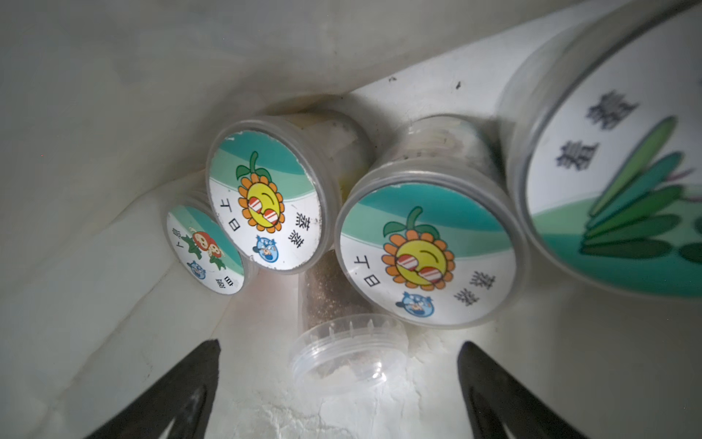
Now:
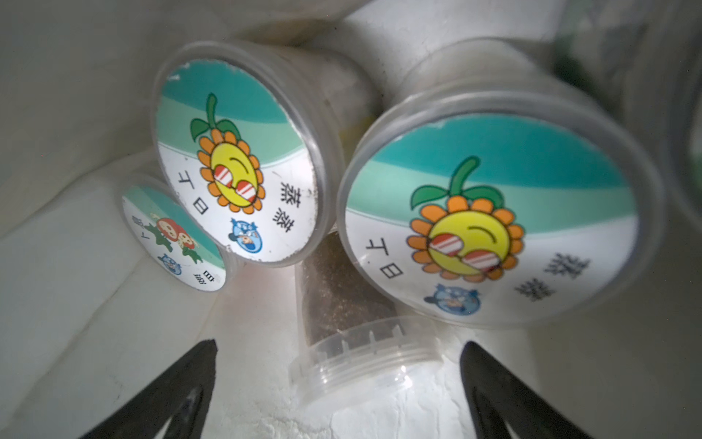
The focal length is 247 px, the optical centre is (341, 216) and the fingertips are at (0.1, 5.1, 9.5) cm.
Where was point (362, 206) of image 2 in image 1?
[352, 232]
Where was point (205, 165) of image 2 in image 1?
[243, 196]
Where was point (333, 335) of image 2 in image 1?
[323, 323]
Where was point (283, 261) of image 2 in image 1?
[292, 269]
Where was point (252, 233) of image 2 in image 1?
[271, 247]
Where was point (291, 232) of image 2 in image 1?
[301, 248]
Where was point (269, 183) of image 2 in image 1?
[288, 212]
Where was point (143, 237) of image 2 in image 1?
[178, 246]
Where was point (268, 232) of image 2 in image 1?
[284, 247]
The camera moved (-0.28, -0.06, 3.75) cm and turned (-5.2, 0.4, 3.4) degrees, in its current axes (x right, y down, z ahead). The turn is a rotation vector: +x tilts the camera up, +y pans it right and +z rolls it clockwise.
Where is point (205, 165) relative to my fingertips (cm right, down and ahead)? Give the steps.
Match in image 1: (243, 196)
Lens distortion: small
Corrected for the turn = (243, 196) rotated by (5.2, -0.4, -3.4) degrees = (238, 179)
Disparity in x = 238 - 205 = 33 px
Pixels from centre = 238 - 341 = -103 px
Depth = (focal length * move right - pixels from centre * move ahead) / disparity = (247 * (-0.28) - (-103) * 3.75) / 33 = (-69.16 - (-386.25)) / 33 = 317.09 / 33 = 9.6 cm
Right of the camera: about -5.3 cm
Down from the camera: about -1.8 cm
From the fingertips = (right, down, depth) - fingertips = (-5.3, -1.8, 9.6) - (0.1, 5.1, 9.5) = (-5.4, -6.9, 0.1) cm
Between the fingers? no
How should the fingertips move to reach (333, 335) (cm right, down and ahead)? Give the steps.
Match in image 1: (323, 323)
Lens distortion: small
Corrected for the turn = (323, 323) rotated by (5.2, -0.4, -3.4) degrees = (327, 298)
Disparity in y = 298 - 335 = -37 px
Pixels from centre = 298 - 216 = 82 px
Depth = (focal length * move down - pixels from centre * move ahead) / disparity = (247 * (-0.06) - 82 * 3.75) / (-37) = (-14.82 - 307.5) / (-37) = -322.32 / (-37) = 8.7 cm
Right of the camera: about -0.3 cm
Down from the camera: about 4.0 cm
From the fingertips = (right, down, depth) - fingertips = (-0.3, 4.0, 8.7) - (0.1, 5.1, 9.5) = (-0.4, -1.1, -0.8) cm
Between the fingers? maybe
